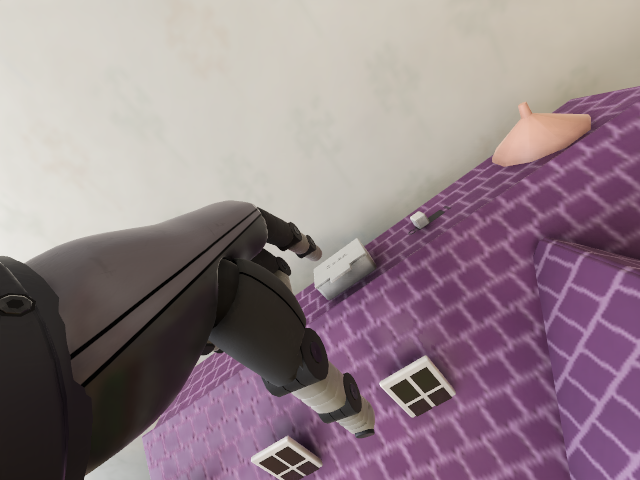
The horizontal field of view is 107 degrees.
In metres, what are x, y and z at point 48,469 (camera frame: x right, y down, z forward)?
(-0.035, 0.030, 0.031)

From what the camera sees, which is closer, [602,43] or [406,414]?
[406,414]

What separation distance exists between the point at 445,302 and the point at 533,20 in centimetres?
32.5

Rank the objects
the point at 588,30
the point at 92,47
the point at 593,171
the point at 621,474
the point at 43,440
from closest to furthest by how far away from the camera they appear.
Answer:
1. the point at 43,440
2. the point at 621,474
3. the point at 593,171
4. the point at 92,47
5. the point at 588,30

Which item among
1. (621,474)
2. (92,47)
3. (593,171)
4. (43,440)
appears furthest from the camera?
(92,47)

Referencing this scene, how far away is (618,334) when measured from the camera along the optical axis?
0.417ft

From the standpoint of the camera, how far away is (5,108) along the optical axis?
25.8 centimetres

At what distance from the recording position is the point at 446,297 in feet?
0.623

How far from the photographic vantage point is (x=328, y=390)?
0.097m

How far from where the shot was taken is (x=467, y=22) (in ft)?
0.837

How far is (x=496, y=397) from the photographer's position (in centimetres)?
16.7

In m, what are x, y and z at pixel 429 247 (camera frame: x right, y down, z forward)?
(0.093, 0.006, 0.202)

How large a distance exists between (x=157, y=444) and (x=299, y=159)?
35.8 cm

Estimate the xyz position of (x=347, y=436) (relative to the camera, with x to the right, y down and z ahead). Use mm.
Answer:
(23, 162, 195)

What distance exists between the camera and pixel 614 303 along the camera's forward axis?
5.09 inches

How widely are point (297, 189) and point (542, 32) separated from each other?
1.064 feet

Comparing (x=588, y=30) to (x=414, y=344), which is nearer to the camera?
(x=414, y=344)

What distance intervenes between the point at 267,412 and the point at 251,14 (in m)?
0.394

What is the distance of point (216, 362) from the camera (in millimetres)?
303

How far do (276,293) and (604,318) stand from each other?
0.185 m

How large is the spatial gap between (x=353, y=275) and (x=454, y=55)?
27.1cm

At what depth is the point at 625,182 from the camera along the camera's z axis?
0.166m

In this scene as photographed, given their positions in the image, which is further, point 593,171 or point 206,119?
point 206,119
